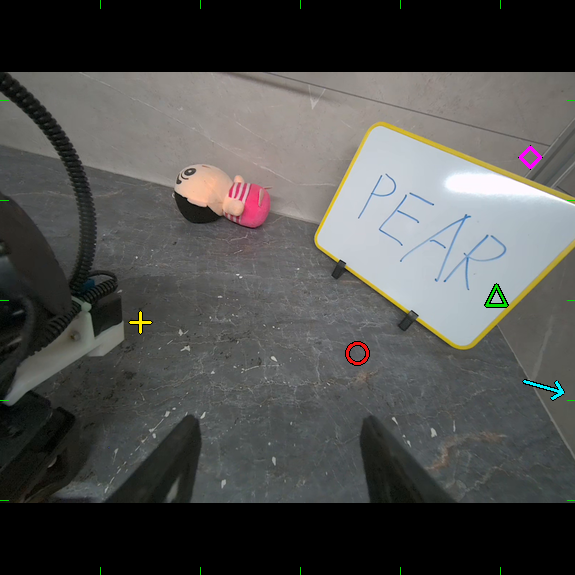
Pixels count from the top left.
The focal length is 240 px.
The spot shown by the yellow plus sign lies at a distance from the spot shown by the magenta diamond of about 28.3 inches.
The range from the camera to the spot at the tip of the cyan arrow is 14.3 inches.
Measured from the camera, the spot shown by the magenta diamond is 18.1 inches away.
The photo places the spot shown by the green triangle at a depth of 12.8 inches.
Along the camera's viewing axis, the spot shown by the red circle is 13.5 inches out.
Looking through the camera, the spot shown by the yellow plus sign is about 12.2 inches away.
